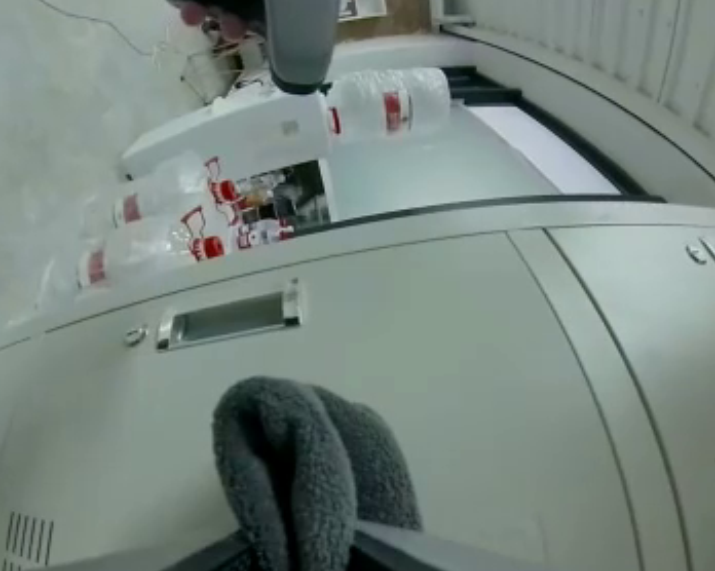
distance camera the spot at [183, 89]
About 188.3 cm
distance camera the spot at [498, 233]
About 22.0 cm
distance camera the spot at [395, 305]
About 18.4 cm
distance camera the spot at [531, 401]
About 13.7 cm
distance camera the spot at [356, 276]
About 20.4 cm
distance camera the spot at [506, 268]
About 19.7 cm
